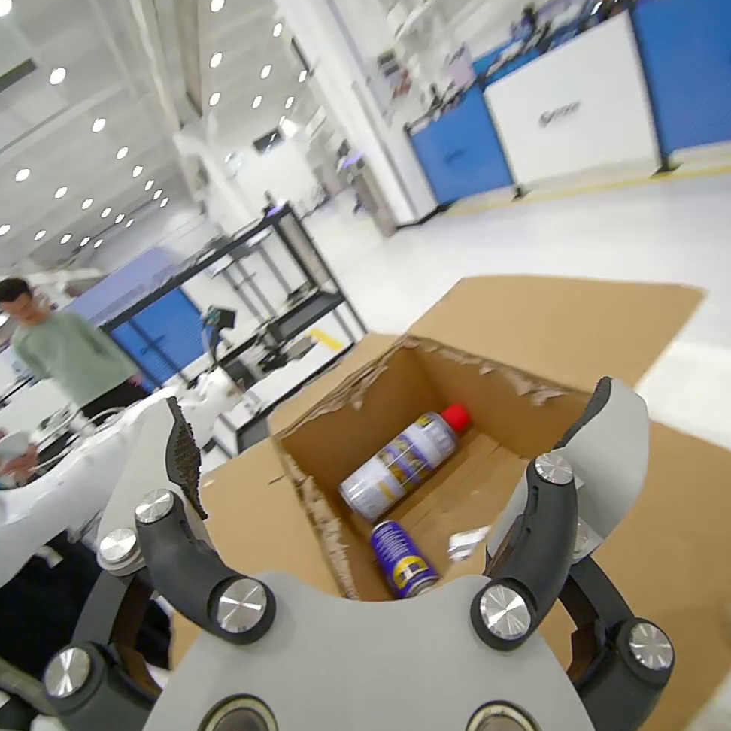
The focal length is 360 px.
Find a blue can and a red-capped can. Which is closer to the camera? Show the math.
Blue can: pixel (403, 559), depth: about 37.2 cm
Red-capped can: pixel (403, 462), depth: about 46.7 cm
Compare the depths: 37.2 < 46.7
Answer: blue can
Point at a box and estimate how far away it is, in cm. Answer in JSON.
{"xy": [688, 539], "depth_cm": 17.5}
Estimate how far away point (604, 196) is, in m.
2.55
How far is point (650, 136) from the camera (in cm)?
231.5
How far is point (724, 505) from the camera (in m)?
0.17
